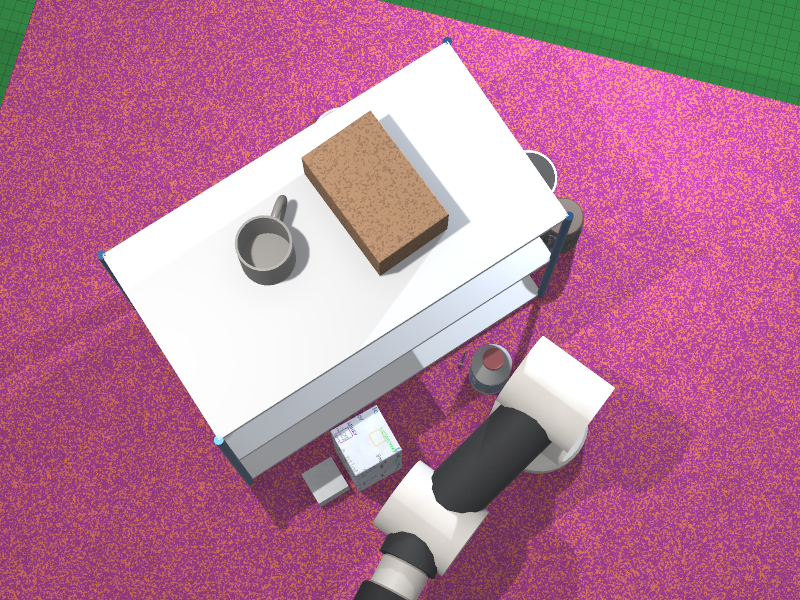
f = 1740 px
Operator: What depth does the camera see the mug located at 266,246 at? (in feet)
Robot: 7.0
Operator: Find the depth of the box located at 367,448. (in feet)
Robot: 7.6
Operator: How far is the bottle located at 490,369 from where the picture was taken? (in feet)
Robot: 7.9
Operator: Please report the distance between the lens and the cube located at 325,481. (in feet)
Robot: 8.1
Operator: Say the depth of pixel 420,361. (in feet)
Robot: 8.3
Operator: In three-dimensional space, how far apart are the box located at 367,448 and pixel 285,594? (in feet)
Robot: 1.0
Operator: I need to know which of pixel 524,125 and pixel 276,351 is farther from the camera.
Robot: pixel 524,125
Operator: How far into the scene is pixel 318,503, counting from the camera? (in feet)
Robot: 8.1
